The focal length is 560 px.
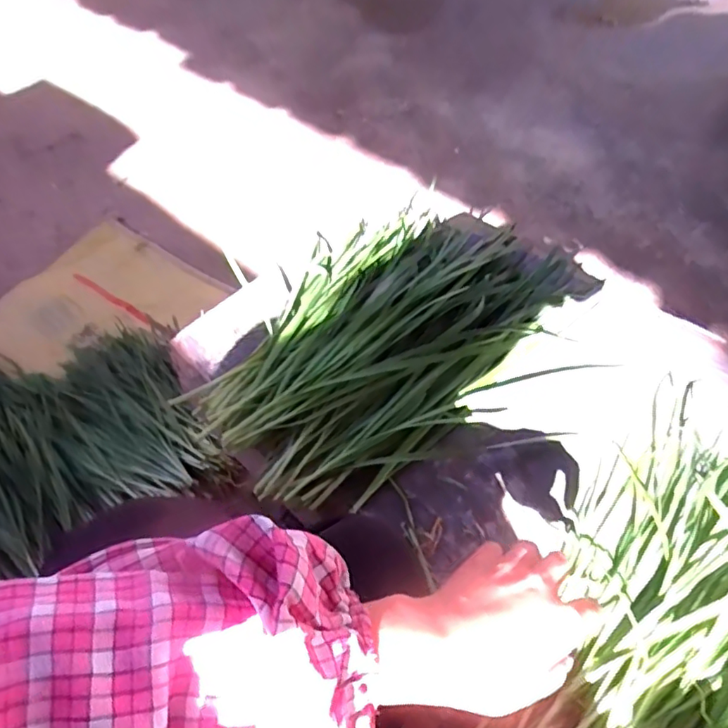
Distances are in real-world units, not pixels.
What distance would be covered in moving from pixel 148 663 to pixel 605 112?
162.4cm

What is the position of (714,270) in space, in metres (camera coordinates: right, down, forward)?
(0.642, -0.171, 1.029)

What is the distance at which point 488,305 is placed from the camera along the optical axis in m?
0.61

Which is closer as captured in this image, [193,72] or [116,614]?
[116,614]

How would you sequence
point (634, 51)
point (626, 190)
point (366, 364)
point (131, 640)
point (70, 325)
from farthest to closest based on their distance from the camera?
1. point (634, 51)
2. point (626, 190)
3. point (70, 325)
4. point (366, 364)
5. point (131, 640)

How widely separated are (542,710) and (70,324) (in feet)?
3.50

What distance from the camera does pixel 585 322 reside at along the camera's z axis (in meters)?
0.62

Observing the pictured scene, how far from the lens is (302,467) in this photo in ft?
1.64

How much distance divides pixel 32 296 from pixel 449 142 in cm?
100.4

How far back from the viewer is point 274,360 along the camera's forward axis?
54.9 centimetres

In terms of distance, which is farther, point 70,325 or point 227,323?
point 70,325

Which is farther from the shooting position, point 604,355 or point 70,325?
point 70,325

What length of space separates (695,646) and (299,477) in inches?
12.61

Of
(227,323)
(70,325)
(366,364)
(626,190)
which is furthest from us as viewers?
(626,190)

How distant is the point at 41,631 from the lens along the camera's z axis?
0.19 meters

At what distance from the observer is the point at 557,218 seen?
1201 millimetres

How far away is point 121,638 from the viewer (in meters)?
0.20

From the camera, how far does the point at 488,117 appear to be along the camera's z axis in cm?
147.0

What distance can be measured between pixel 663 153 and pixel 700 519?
1.12 m

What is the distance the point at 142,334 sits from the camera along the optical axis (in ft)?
3.49

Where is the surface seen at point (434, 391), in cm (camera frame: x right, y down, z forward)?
(6.8, 2.7, 54.4)

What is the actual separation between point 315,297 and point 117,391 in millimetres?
433

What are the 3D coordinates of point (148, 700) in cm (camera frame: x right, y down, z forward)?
(-7.3, 11.4, 19.0)
